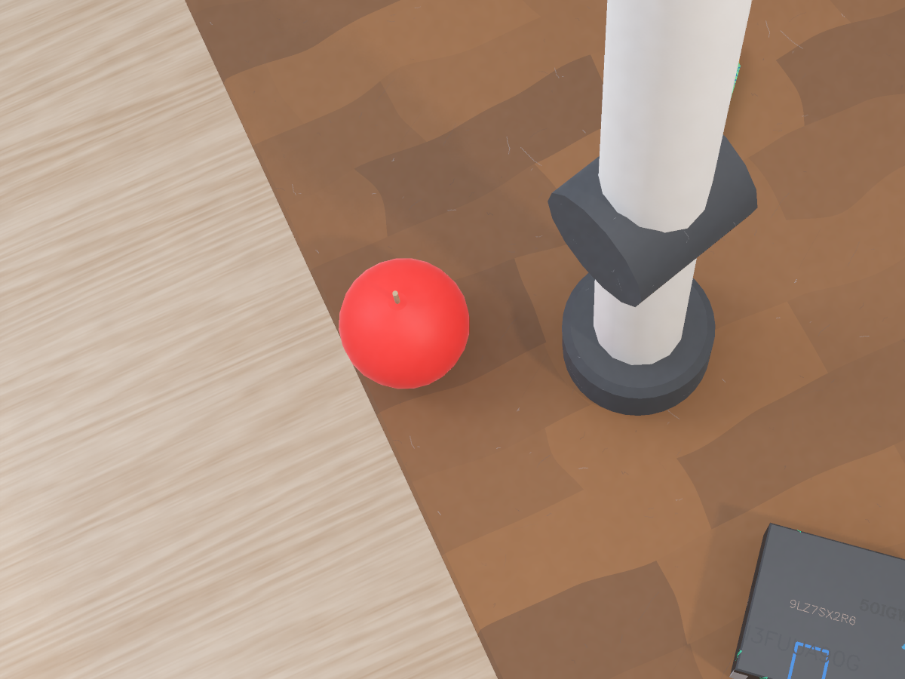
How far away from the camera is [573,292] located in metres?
0.716

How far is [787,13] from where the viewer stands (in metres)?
0.796

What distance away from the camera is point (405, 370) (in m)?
0.697

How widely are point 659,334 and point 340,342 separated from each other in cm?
82.8

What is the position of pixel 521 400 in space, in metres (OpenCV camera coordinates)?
(0.034, 0.030, 0.732)

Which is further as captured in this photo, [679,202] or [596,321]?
[596,321]

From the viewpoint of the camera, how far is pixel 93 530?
4.651 ft

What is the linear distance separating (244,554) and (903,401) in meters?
0.816

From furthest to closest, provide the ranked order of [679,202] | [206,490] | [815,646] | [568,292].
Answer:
[206,490] > [568,292] > [815,646] > [679,202]

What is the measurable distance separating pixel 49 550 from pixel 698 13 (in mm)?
1137

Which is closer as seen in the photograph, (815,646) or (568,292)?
(815,646)

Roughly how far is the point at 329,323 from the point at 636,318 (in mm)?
856

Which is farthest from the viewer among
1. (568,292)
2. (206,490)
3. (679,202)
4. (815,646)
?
(206,490)

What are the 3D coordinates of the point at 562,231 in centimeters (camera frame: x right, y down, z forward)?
(4.4, -4.3, 59.5)

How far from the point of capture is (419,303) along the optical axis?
27.27 inches

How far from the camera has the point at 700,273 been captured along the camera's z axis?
0.748 m

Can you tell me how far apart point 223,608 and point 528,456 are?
2.401 feet

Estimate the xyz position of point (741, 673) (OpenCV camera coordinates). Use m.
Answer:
(0.128, 0.148, 0.657)

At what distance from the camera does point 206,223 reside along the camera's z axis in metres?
1.522

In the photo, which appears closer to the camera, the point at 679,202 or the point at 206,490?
the point at 679,202

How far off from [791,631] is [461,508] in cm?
16.5

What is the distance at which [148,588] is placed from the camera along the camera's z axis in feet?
4.573

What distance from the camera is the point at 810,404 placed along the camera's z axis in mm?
720
